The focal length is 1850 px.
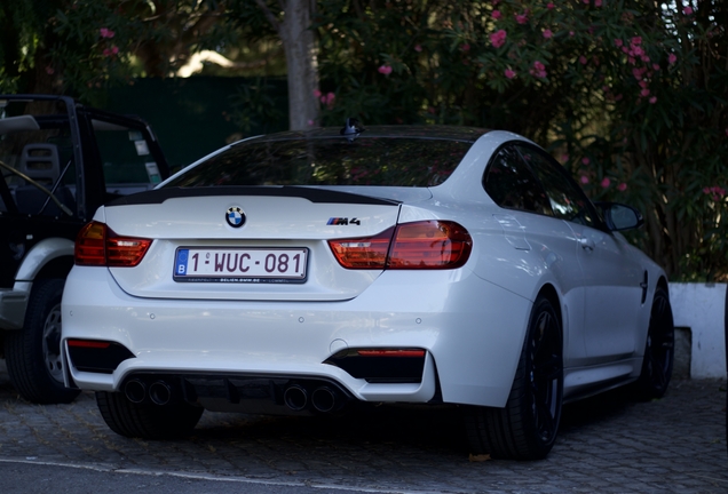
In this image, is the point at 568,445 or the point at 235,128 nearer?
the point at 568,445

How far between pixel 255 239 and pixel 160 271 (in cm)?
46

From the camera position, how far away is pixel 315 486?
7210 mm

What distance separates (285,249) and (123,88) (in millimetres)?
11789

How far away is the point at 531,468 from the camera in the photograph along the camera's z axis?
8.04m

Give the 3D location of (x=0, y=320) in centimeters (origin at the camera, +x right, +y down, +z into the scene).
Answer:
(-206, 42, 1049)

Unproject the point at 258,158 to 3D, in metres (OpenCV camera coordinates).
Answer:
(-0.50, -0.42, 8.66)

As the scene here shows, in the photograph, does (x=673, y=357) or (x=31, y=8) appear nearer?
(x=673, y=357)

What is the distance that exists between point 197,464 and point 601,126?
9.47 m

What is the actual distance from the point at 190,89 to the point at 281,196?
11751 mm

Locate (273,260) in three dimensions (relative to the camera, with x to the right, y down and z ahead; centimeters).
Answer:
(-36, 5, 726)

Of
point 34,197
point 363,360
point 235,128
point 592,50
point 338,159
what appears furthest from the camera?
point 235,128

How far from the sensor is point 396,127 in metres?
9.33

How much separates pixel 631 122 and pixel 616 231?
3.95 meters

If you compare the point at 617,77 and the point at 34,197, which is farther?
the point at 617,77

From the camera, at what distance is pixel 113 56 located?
15915 millimetres

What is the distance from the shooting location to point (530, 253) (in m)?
8.11

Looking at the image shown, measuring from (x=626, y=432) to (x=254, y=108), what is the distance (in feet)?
27.6

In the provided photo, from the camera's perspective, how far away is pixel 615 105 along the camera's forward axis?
15.3m

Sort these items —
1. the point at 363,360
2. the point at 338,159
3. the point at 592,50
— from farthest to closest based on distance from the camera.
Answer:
1. the point at 592,50
2. the point at 338,159
3. the point at 363,360

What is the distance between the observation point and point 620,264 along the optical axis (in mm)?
10363

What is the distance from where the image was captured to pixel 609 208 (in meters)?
10.5

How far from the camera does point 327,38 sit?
15424mm
